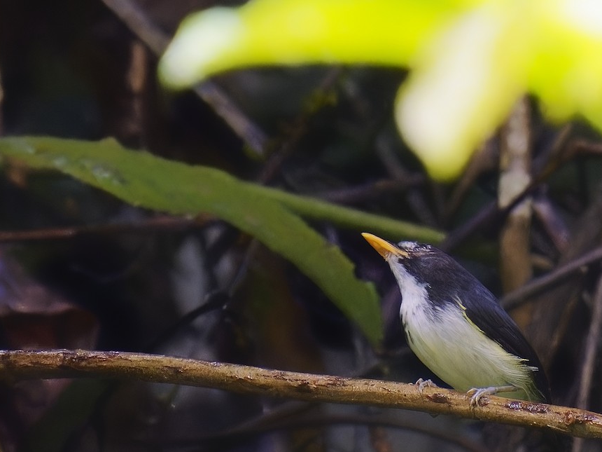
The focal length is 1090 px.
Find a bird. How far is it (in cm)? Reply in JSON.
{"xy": [458, 324], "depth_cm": 41.7}
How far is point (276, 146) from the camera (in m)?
0.540
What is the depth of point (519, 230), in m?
0.501
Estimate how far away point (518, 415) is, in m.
0.355
